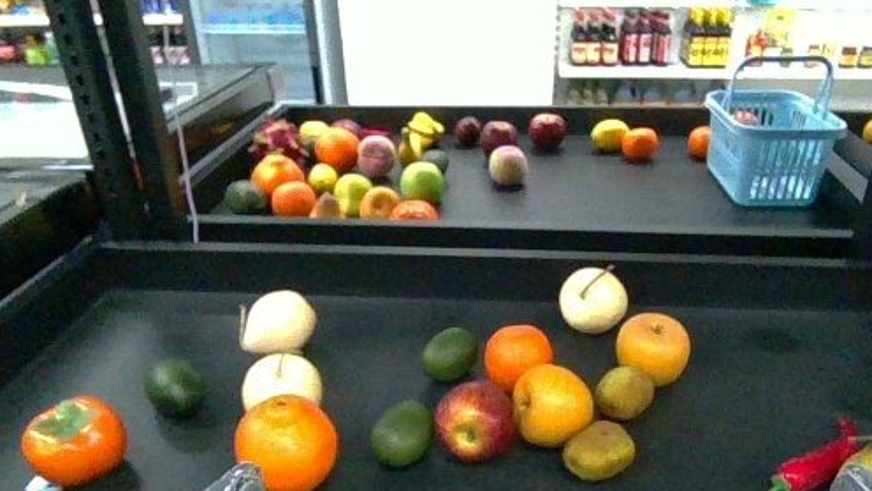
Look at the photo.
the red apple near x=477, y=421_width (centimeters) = 8.0
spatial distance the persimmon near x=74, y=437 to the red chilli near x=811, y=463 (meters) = 0.715
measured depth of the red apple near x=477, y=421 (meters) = 0.698
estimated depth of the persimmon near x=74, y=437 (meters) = 0.671
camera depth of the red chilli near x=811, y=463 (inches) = 26.7
